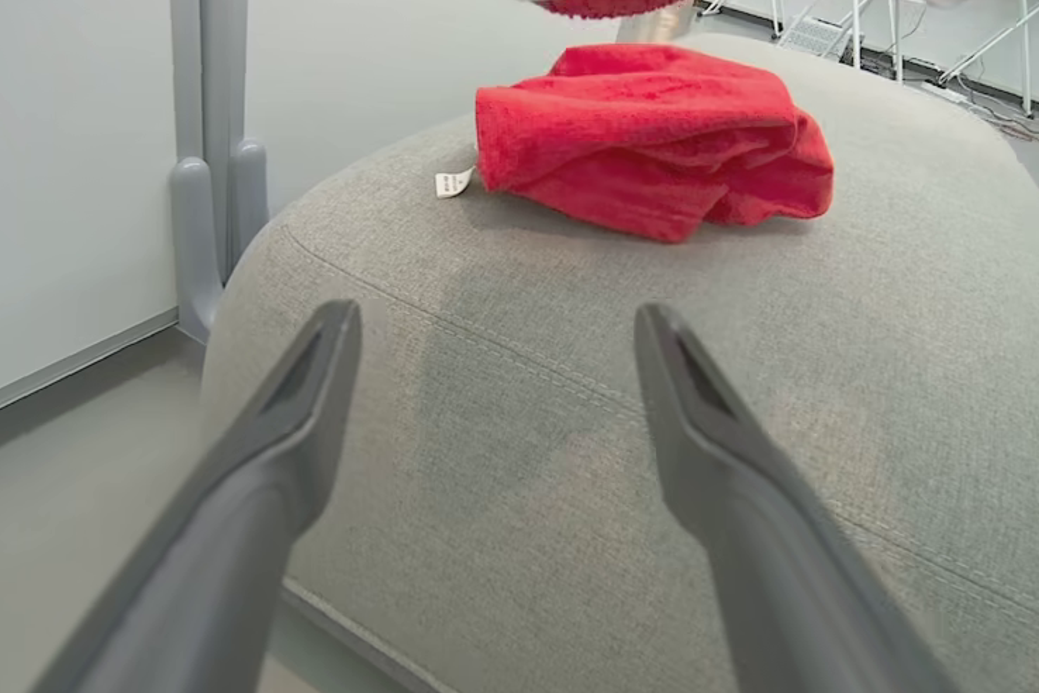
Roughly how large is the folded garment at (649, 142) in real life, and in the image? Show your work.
Physical size ≈ 19.6 cm
Edges: (476, 142), (825, 142)
Size in pixels = 825 - 476 = 349 px
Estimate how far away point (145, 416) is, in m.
0.657
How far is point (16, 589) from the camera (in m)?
0.494
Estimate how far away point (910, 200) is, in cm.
51.2
